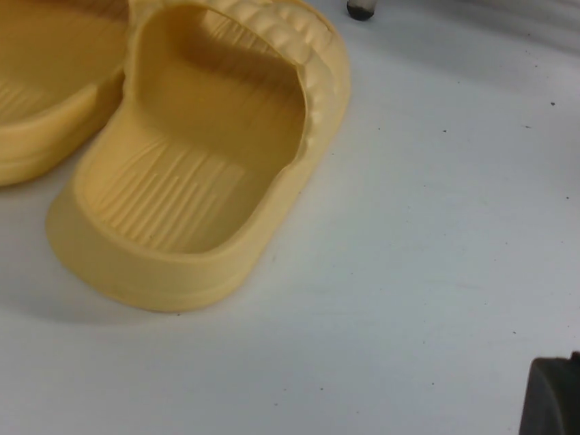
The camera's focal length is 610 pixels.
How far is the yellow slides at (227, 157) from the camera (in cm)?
27.2
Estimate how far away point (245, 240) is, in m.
0.244
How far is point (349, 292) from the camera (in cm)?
27.2
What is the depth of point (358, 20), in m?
0.464
